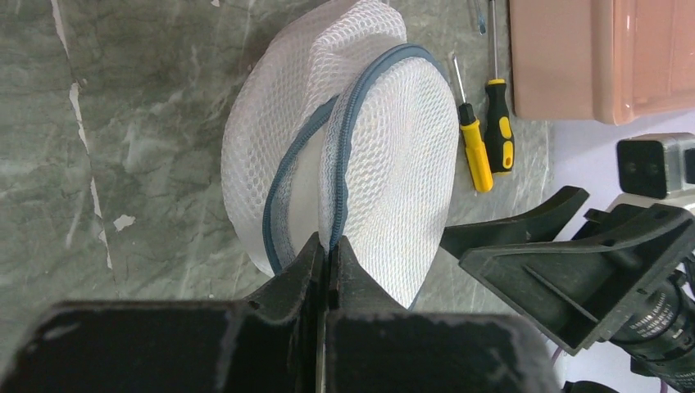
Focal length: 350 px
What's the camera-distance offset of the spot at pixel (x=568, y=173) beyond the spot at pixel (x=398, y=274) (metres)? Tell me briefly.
About 0.382 meters.

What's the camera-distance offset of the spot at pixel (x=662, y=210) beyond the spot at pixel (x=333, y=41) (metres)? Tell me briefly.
About 0.055 meters.

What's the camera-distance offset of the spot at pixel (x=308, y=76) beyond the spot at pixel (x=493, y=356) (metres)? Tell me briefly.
About 0.105 meters.

